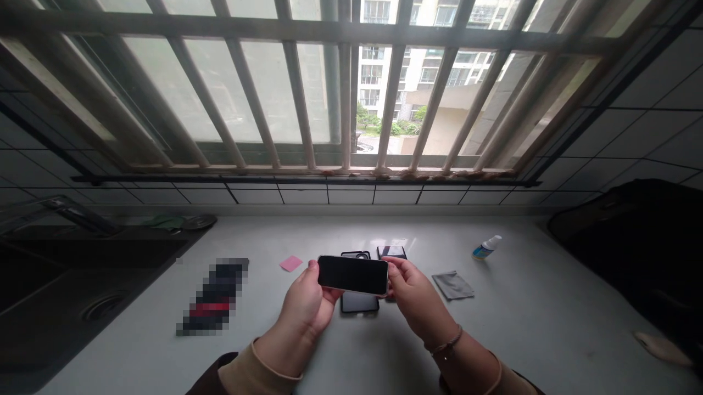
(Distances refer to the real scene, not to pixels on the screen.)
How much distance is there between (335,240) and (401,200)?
278mm

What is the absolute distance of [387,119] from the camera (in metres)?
0.415

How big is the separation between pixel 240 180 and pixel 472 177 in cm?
70.1

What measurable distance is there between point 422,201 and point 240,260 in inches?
22.93

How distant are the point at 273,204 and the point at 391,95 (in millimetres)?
530

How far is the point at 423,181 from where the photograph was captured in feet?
1.780

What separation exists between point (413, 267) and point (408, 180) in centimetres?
32.6

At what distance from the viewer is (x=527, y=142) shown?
48.8cm

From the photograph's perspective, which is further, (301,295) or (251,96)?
(251,96)

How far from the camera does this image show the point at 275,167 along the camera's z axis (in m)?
0.512

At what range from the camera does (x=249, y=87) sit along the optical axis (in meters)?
0.378

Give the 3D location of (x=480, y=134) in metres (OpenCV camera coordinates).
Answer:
(0.470, -0.323, 0.669)

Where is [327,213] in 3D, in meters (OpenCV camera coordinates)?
(-0.100, 0.069, 0.607)

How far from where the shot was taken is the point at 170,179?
1.736 feet

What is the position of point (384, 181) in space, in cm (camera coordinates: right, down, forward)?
(8.5, -6.8, 54.1)

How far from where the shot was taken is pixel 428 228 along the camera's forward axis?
1.927 ft

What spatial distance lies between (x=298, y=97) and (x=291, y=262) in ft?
1.707

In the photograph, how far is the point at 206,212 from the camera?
1.946 ft

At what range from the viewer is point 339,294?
32.2cm
